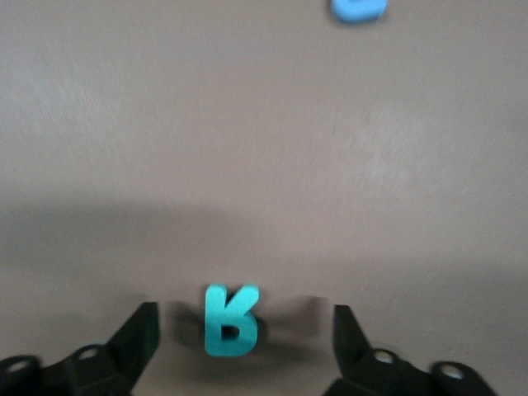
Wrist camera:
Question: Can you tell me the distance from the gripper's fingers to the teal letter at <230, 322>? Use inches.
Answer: The teal letter at <230, 322> is 0.5 in away.

